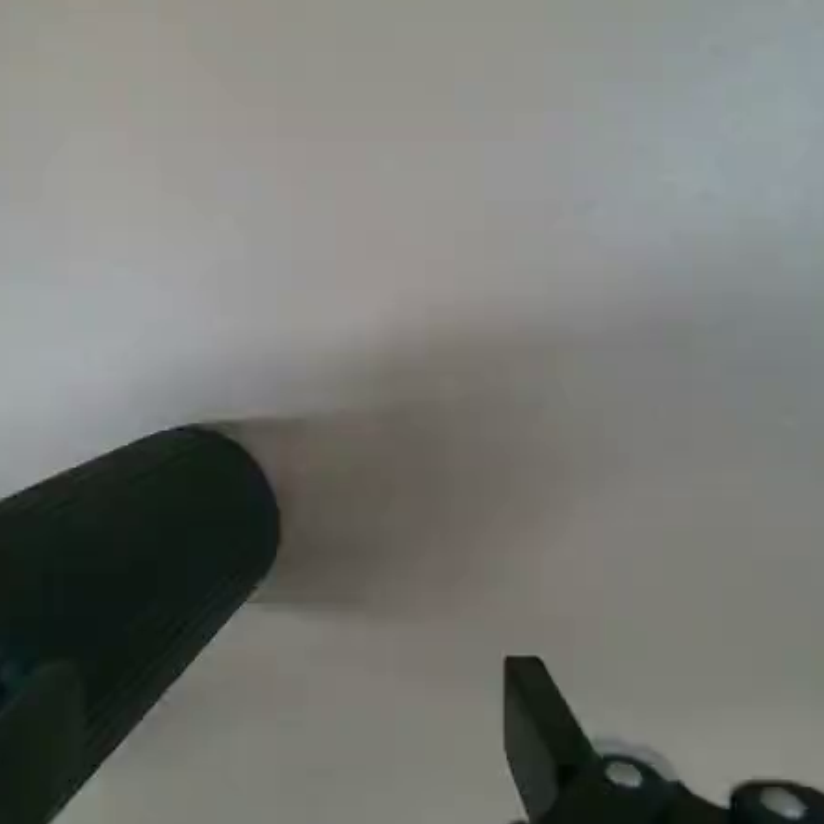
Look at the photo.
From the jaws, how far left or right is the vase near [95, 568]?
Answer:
7.2 cm to the left, more or less.
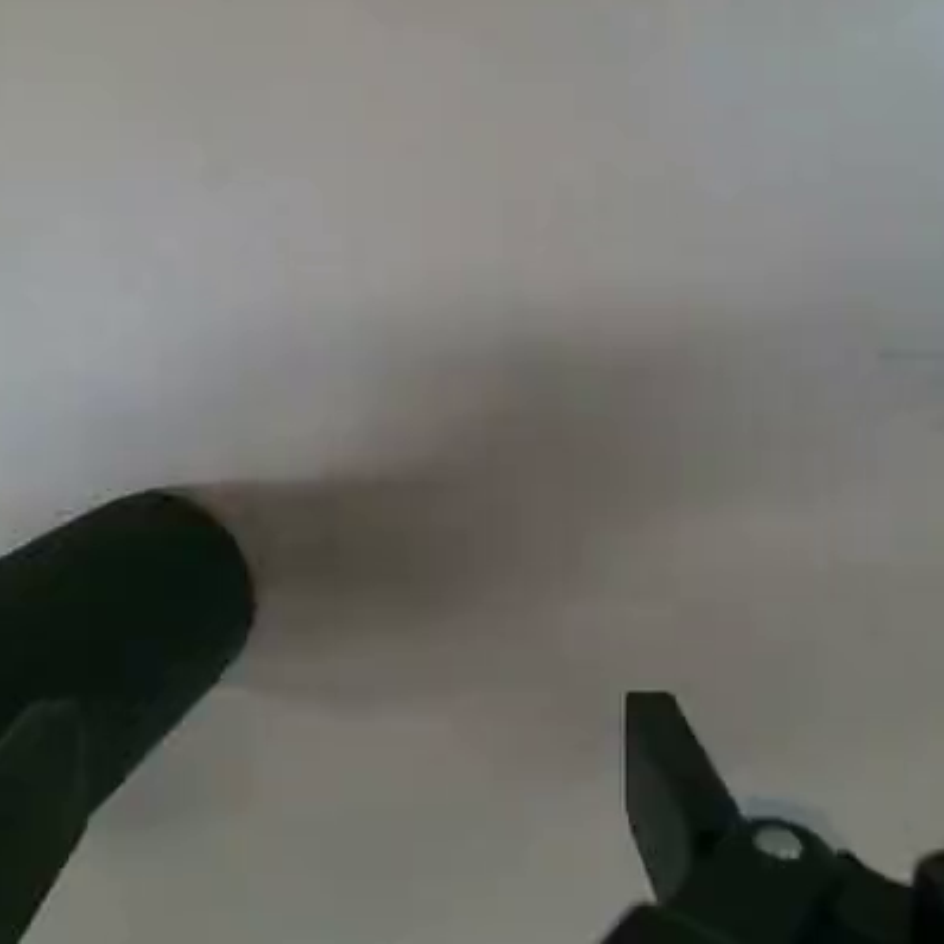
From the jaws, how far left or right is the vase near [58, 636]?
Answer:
11.1 cm to the left, more or less.
